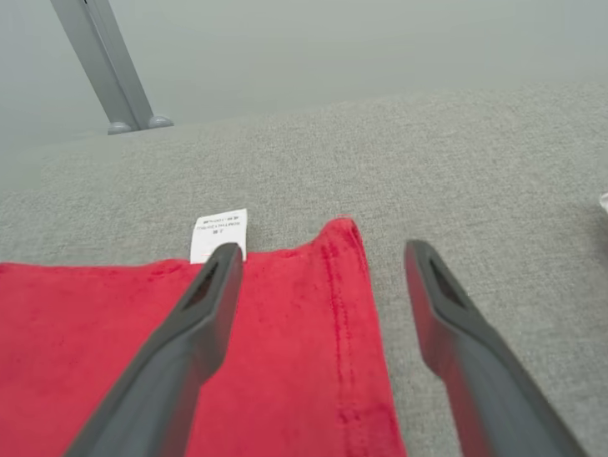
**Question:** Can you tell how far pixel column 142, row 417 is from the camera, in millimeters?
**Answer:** 64 mm

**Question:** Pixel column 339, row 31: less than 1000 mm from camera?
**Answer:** yes

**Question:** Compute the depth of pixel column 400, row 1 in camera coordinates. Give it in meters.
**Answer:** 0.545 m

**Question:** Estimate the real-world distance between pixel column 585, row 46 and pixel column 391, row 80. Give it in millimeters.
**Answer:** 294 mm

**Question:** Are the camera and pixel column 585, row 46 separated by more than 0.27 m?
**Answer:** yes

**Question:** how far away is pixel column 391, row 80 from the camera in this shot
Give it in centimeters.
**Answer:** 61.8 cm

